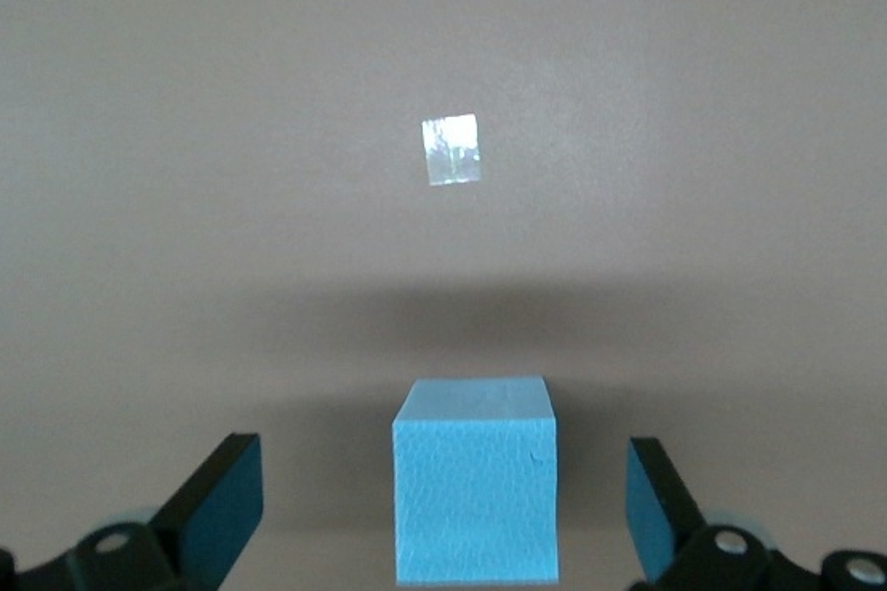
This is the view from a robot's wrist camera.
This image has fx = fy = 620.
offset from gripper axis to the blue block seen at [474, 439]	right 0.7 cm, then down 2.1 cm
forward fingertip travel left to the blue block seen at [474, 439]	4.9 cm
